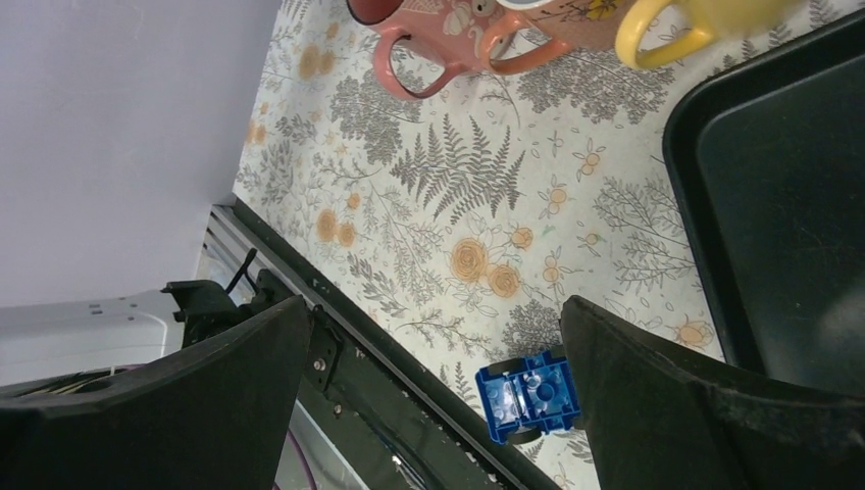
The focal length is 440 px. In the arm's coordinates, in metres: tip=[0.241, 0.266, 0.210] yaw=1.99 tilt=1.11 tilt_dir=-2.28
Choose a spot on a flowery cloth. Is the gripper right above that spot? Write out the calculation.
Flowery cloth: at (475, 203)
Spot straight below the gripper: (632, 291)
Gap right in the image ≈ -0.130 m
Gap up in the image ≈ 0.076 m
Image right, in the arm's axes = (cos(yaw), sin(yaw)) = (cos(1.99), sin(1.99)) = (-0.407, 0.913)
Image up, in the arm's axes = (-sin(yaw), cos(yaw)) = (-0.913, -0.407)
Move = gap right * image right + gap up * image up = -0.130 * (-0.407, 0.913) + 0.076 * (-0.913, -0.407) = (-0.016, -0.150) m
Target = tip + move = (0.241, 0.266) + (-0.016, -0.150) = (0.225, 0.116) m
Distance to move = sqrt((-0.016)^2 + (-0.150)^2) = 0.151 m
Lined up (within 0.02 m)? 0.151 >= 0.02, so no
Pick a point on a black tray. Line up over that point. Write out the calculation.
Black tray: at (764, 137)
Spot straight below the gripper: (632, 291)
Gap right in the image ≈ 0.079 m
Gap up in the image ≈ 0.091 m
Image right, in the arm's axes = (cos(yaw), sin(yaw)) = (cos(1.99), sin(1.99)) = (-0.407, 0.913)
Image up, in the arm's axes = (-sin(yaw), cos(yaw)) = (-0.913, -0.407)
Move = gap right * image right + gap up * image up = 0.079 * (-0.407, 0.913) + 0.091 * (-0.913, -0.407) = (-0.115, 0.035) m
Target = tip + move = (0.241, 0.266) + (-0.115, 0.035) = (0.126, 0.301) m
Distance to move = sqrt((-0.115)^2 + 0.035^2) = 0.120 m
Lined up already (within 0.02 m)? 0.120 >= 0.02, so no
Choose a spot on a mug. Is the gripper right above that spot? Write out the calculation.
Mug: at (440, 26)
Spot straight below the gripper: (632, 291)
Gap right in the image ≈ -0.102 m
Gap up in the image ≈ 0.192 m
Image right, in the arm's axes = (cos(yaw), sin(yaw)) = (cos(1.99), sin(1.99)) = (-0.407, 0.913)
Image up, in the arm's axes = (-sin(yaw), cos(yaw)) = (-0.913, -0.407)
Move = gap right * image right + gap up * image up = -0.102 * (-0.407, 0.913) + 0.192 * (-0.913, -0.407) = (-0.134, -0.171) m
Target = tip + move = (0.241, 0.266) + (-0.134, -0.171) = (0.107, 0.095) m
Distance to move = sqrt((-0.134)^2 + (-0.171)^2) = 0.217 m
Lined up (within 0.02 m)? 0.217 >= 0.02, so no
